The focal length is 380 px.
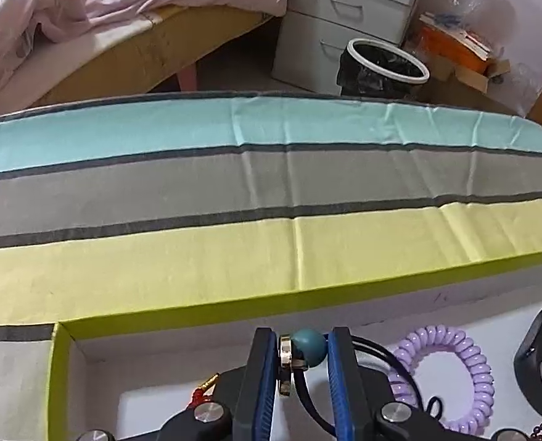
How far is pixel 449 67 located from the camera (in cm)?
117.3

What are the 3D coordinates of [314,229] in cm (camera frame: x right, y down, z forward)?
(2.2, 0.5, 19.3)

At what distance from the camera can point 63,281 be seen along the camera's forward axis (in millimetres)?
155

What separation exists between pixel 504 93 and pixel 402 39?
66.1 centimetres

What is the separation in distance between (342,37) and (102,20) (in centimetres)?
76.6

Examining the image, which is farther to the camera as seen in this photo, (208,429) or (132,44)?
(132,44)

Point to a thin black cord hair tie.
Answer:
[309, 349]

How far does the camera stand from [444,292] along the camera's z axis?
0.155m

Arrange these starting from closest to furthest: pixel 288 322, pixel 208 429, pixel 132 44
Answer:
pixel 208 429 → pixel 288 322 → pixel 132 44

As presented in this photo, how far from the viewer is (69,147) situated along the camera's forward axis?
0.683ft

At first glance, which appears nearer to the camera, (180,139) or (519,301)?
(519,301)

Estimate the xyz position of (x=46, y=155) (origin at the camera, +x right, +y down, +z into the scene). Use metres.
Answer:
(-0.138, -0.041, 0.202)

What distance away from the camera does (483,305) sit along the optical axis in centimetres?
16.8

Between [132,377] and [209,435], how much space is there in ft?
0.233

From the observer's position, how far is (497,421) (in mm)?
130

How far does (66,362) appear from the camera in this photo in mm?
109

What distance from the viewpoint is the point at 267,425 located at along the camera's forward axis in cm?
8.2

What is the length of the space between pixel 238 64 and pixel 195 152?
1.213 metres
